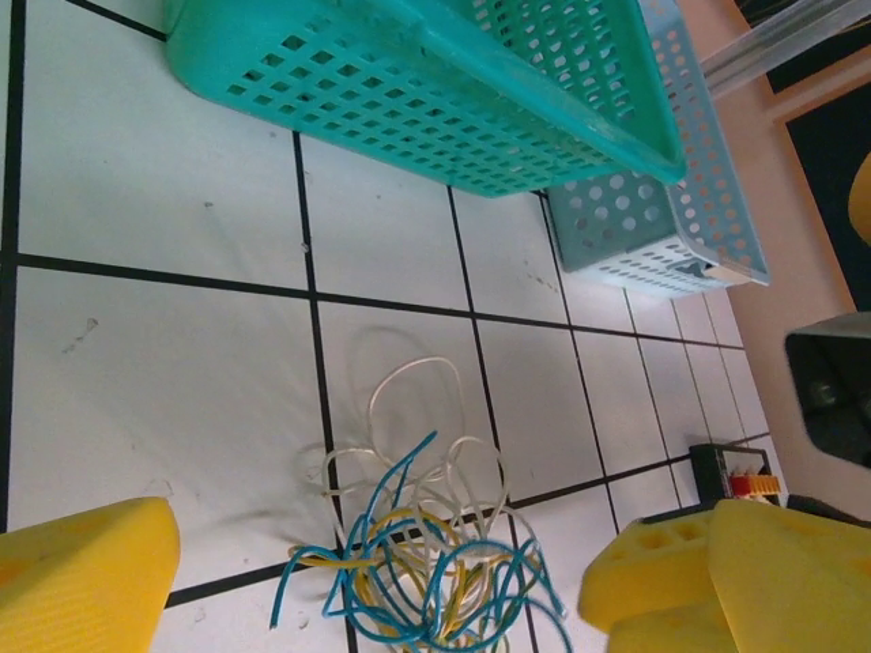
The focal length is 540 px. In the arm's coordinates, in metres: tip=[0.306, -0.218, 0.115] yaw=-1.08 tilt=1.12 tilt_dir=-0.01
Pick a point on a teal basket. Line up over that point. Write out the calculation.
Teal basket: at (561, 94)
Where the gripper would land: (192, 550)
Gap right in the picture ≈ 0.056 m
Gap up in the picture ≈ 0.147 m
Picture right, in the arm's axes = (cos(yaw), sin(yaw)) = (cos(-1.08), sin(-1.08)) = (0.471, -0.882)
Picture up, in the arm's axes = (-sin(yaw), cos(yaw)) = (0.882, 0.471)
Move = gap right × picture right + gap up × picture up = 0.056 × (0.471, -0.882) + 0.147 × (0.882, 0.471) = (0.156, 0.020) m
Target = tip + move = (0.306, -0.218) + (0.156, 0.020) = (0.462, -0.198) m
Distance to move = √(0.156² + 0.020²) = 0.157 m
Lined up already (within 0.02 m)? 0.157 ≥ 0.02, so no
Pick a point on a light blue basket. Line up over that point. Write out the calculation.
Light blue basket: at (633, 231)
Where the gripper would land: (192, 550)
Gap right in the picture ≈ 0.211 m
Gap up in the picture ≈ 0.192 m
Picture right, in the arm's axes = (cos(yaw), sin(yaw)) = (cos(-1.08), sin(-1.08)) = (0.471, -0.882)
Picture up, in the arm's axes = (-sin(yaw), cos(yaw)) = (0.882, 0.471)
Move = gap right × picture right + gap up × picture up = 0.211 × (0.471, -0.882) + 0.192 × (0.882, 0.471) = (0.269, -0.096) m
Target = tip + move = (0.306, -0.218) + (0.269, -0.096) = (0.575, -0.314) m
Distance to move = √(0.269² + (-0.096)²) = 0.286 m
Lined up already (within 0.02 m)? 0.286 ≥ 0.02, so no
